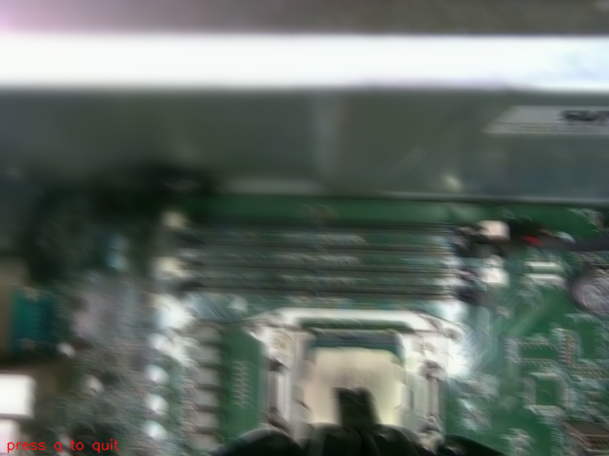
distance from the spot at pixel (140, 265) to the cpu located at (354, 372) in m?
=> 0.115 meters
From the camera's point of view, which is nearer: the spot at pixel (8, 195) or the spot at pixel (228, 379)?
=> the spot at pixel (8, 195)
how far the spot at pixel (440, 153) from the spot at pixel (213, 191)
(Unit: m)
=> 0.115 meters
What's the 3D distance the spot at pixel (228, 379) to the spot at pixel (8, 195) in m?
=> 0.120 meters
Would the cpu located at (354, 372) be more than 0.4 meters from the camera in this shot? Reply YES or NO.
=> NO
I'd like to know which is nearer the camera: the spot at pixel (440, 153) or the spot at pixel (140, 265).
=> the spot at pixel (440, 153)
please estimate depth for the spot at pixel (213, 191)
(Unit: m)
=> 0.184 meters
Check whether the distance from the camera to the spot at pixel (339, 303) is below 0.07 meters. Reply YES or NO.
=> NO
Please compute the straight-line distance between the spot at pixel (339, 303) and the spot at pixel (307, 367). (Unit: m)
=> 0.033 meters
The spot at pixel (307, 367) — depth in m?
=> 0.173 meters
